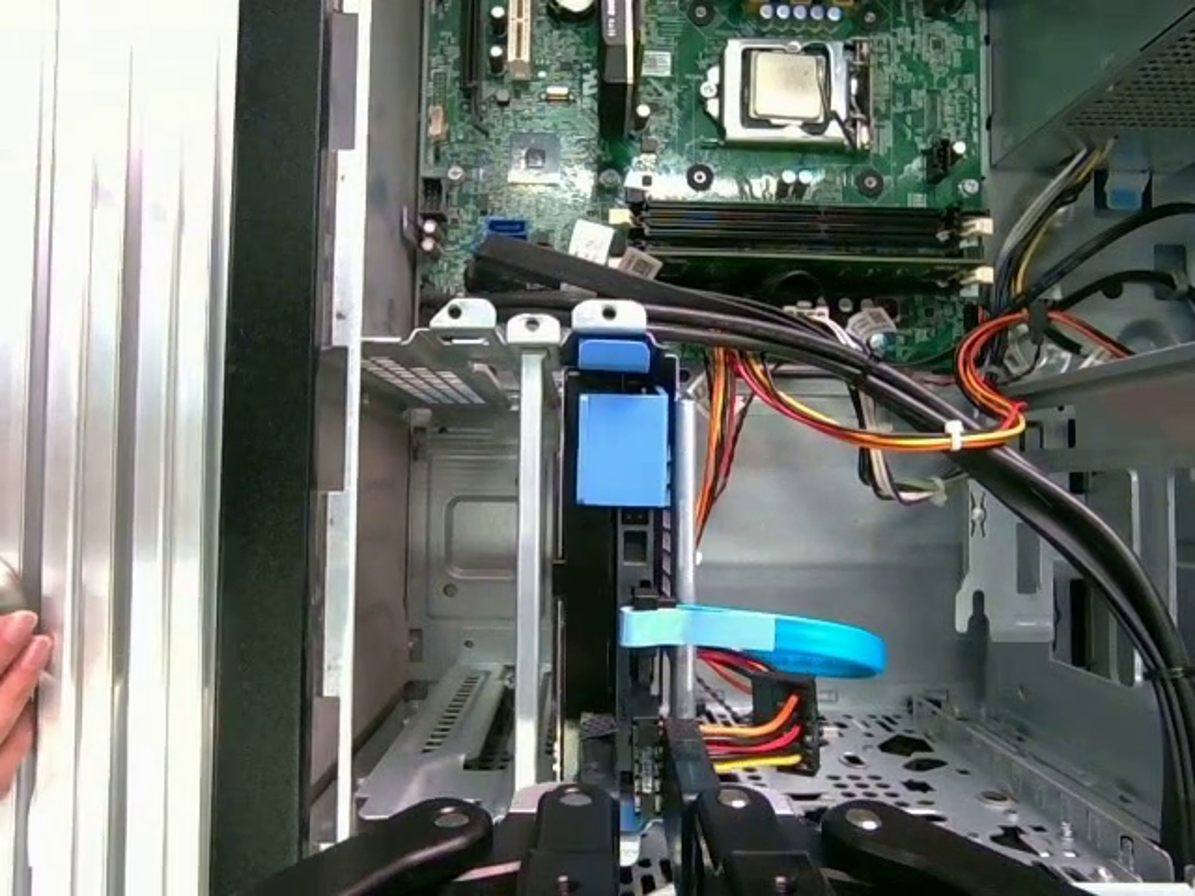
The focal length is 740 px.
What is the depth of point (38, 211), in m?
0.331
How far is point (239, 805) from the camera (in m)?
0.152
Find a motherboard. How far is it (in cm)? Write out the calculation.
Location: (777, 154)
Edge pixels: (422, 180), (983, 180)
Size in pixels = 983 − 422 = 561 px
Real size ≈ 24.5 cm
Depth = focal length × real size / size in pixels = 740 × 24.5 / 561 = 32.3 cm
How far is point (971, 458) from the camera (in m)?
0.240
